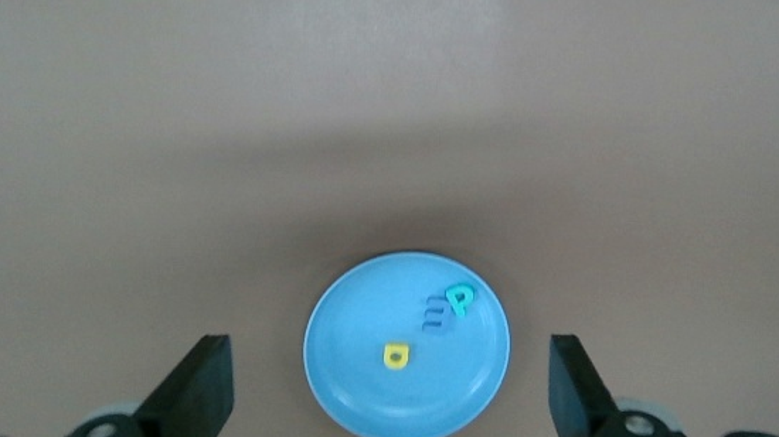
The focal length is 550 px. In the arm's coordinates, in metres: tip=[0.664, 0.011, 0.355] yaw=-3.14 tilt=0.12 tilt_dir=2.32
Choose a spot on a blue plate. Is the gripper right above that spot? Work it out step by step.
Blue plate: pixel (353, 318)
Going straight down, the gripper lands at: (385, 141)
Gap right in the image: about -0.036 m
Gap up in the image: about -0.173 m
Image right, in the arm's axes = (cos(yaw), sin(yaw)) = (cos(-3.14), sin(-3.14)) = (-1.000, -0.002)
Image up, in the arm's axes = (-sin(yaw), cos(yaw)) = (0.002, -1.000)
Move = gap right * image right + gap up * image up = -0.036 * (-1.000, -0.002) + (-0.173) * (0.002, -1.000) = (0.036, 0.173) m
Goal = tip + move = (0.664, 0.011) + (0.036, 0.173) = (0.700, 0.184) m
Distance to move = sqrt(0.036^2 + 0.173^2) = 0.177 m
Lined up (within 0.02 m)? 0.177 >= 0.02, so no
